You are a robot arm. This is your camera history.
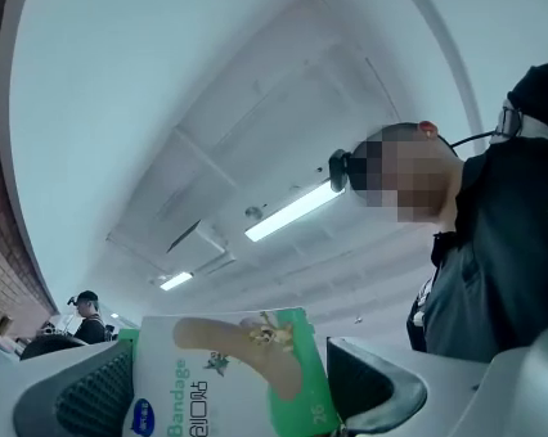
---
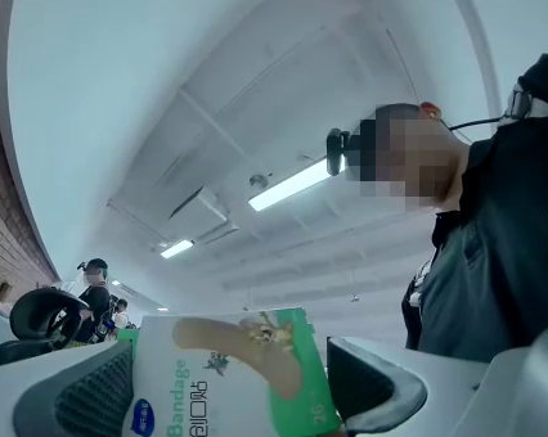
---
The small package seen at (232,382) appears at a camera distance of 8 centimetres.
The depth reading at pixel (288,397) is 7 centimetres.
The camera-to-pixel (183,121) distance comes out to 200 centimetres.
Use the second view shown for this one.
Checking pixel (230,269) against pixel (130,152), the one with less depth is pixel (130,152).
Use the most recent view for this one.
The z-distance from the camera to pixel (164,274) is 423 centimetres.
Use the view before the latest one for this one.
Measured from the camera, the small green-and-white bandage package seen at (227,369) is 7 centimetres away.
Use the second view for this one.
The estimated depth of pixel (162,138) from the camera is 215 centimetres.
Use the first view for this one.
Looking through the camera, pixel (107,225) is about 212 centimetres away.
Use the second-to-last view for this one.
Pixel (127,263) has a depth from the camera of 337 centimetres.
